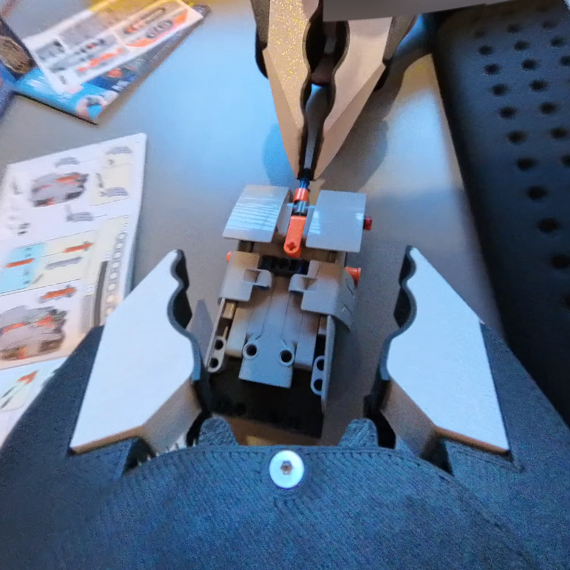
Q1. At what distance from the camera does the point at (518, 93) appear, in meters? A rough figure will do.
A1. Depth: 0.18 m.

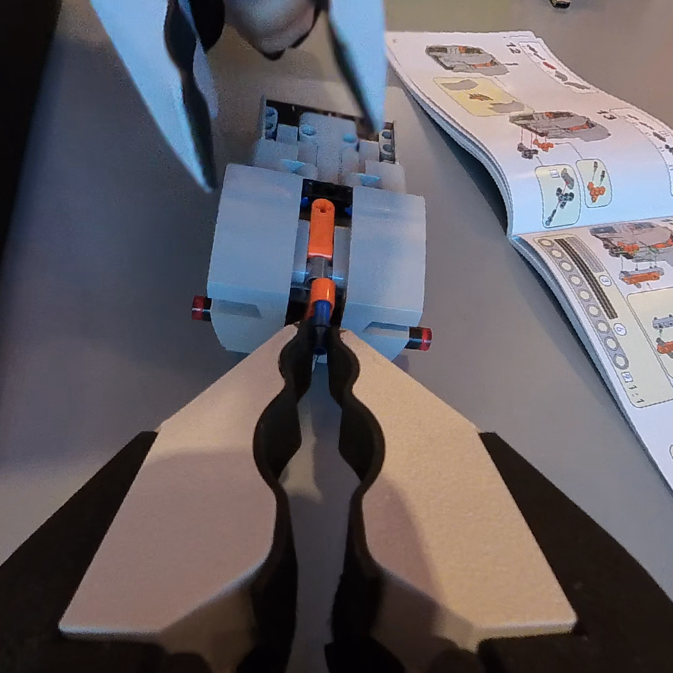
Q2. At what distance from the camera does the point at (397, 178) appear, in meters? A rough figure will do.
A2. Depth: 0.20 m.

